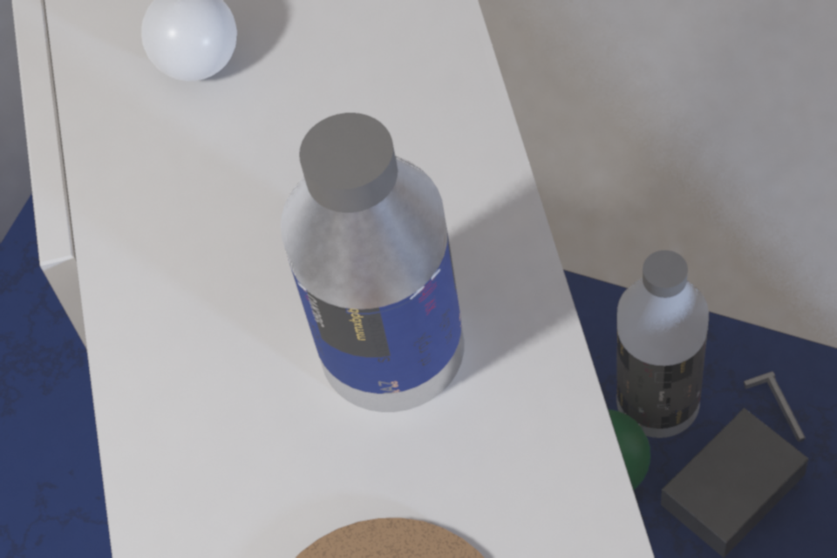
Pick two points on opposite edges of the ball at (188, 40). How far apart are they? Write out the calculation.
Actual size ≈ 3.9 cm
Endpoints: (142, 40), (235, 40)
Apparent size = 235 - 142 = 93 px
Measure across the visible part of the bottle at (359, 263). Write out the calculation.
Actual size ≈ 5.4 cm
Endpoints: (293, 275), (450, 248)
Apparent size = √((450 - 293)² + (275 - 248)²) = 159 px
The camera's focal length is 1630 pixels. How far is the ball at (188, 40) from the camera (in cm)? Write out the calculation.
Distance = focal length × actual size / apparent size = 1630 × 3.9 / 93 = 68.4 cm
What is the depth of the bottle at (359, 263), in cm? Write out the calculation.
Distance = focal length × actual size / apparent size = 1630 × 5.4 / 159 = 55.4 cm
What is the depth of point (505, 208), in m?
0.649
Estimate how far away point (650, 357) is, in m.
1.134
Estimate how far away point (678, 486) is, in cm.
118.3
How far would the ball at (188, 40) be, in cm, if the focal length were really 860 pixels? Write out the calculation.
Distance = focal length × actual size / apparent size = 860 × 3.9 / 93 = 36.1 cm
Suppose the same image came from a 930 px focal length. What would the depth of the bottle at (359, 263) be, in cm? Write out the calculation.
Distance = focal length × actual size / apparent size = 930 × 5.4 / 159 = 31.6 cm
